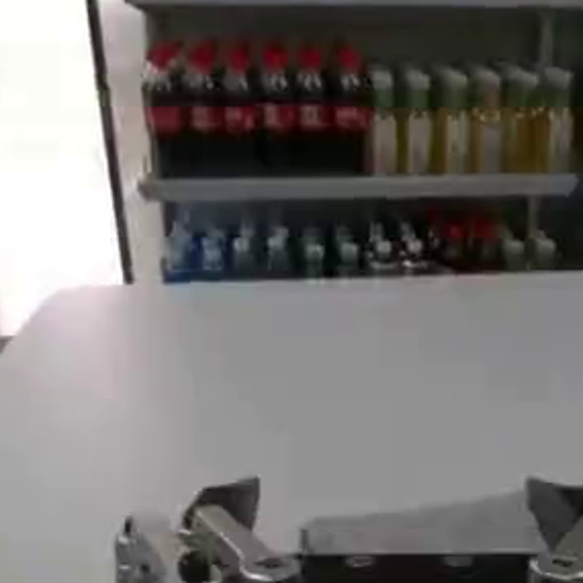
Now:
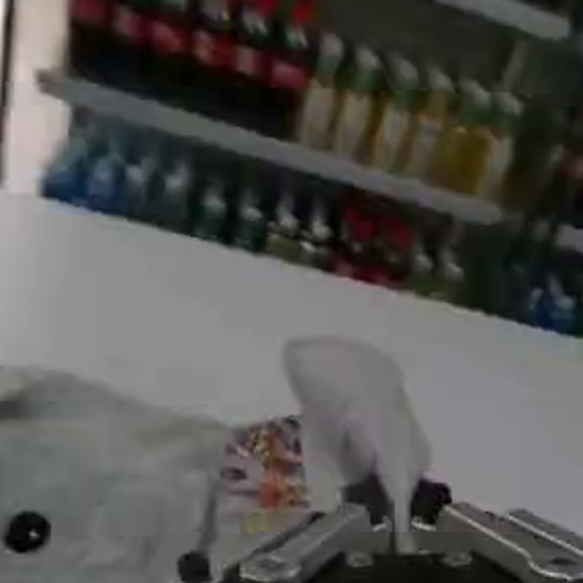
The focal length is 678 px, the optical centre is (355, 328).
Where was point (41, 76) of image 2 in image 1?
[142, 184]
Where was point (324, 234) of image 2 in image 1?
[417, 248]
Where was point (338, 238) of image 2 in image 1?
[430, 247]
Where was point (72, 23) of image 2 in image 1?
[156, 131]
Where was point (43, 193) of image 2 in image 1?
[164, 280]
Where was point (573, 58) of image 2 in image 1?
out of view
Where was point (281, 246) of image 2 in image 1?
[383, 271]
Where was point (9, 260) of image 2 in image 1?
[247, 333]
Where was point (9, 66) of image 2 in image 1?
[119, 185]
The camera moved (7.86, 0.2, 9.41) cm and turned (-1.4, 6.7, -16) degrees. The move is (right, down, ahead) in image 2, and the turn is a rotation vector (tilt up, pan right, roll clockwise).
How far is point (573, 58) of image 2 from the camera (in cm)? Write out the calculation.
Match in image 1: out of view, so can't triangulate
Depth ~ 118.1 cm
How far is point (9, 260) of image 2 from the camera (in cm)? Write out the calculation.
Match in image 1: (247, 333)
Lens distortion: small
Corrected for the turn = (247, 333) rotated by (1.4, -6.7, 16) degrees = (170, 275)
Disparity in x = 170 - 9 = 161 px
Pixels from centre = 170 - 355 = -185 px
Depth = (focal length * move right - pixels from centre * move ahead) / disparity = (678 * 7.86 - (-185) * 9.41) / 161 = (5329.08 - (-1740.85)) / 161 = 7069.93 / 161 = 43.9 cm
